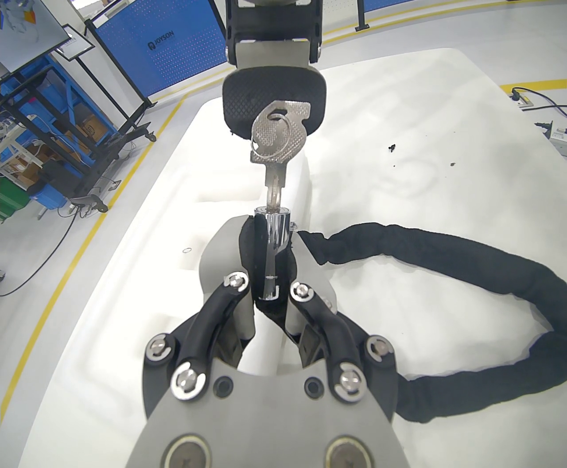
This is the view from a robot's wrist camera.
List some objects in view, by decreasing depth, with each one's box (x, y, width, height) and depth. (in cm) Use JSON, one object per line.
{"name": "blue perforated partition", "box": [97, 0, 128, 97], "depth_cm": 245.6}
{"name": "cardboard box", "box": [82, 115, 26, 27], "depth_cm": 237.7}
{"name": "blue plastic bin", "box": [30, 163, 52, 47], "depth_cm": 210.5}
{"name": "blue plastic bin", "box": [41, 85, 27, 28], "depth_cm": 187.8}
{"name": "black rolling stand", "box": [0, 66, 155, 146], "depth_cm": 178.7}

